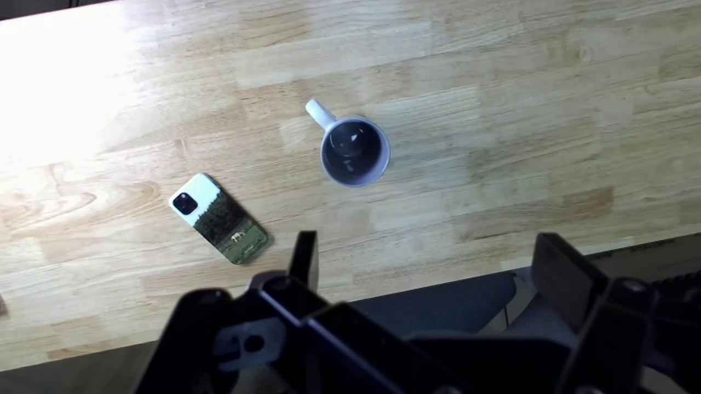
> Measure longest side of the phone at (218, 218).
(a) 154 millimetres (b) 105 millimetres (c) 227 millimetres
a
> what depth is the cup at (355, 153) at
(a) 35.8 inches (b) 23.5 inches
b
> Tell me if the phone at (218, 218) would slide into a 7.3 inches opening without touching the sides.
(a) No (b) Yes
b
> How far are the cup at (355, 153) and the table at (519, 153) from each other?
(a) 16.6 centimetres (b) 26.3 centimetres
b
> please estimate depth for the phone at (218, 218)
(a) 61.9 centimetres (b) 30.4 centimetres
a
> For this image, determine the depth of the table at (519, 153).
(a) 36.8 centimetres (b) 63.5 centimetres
b
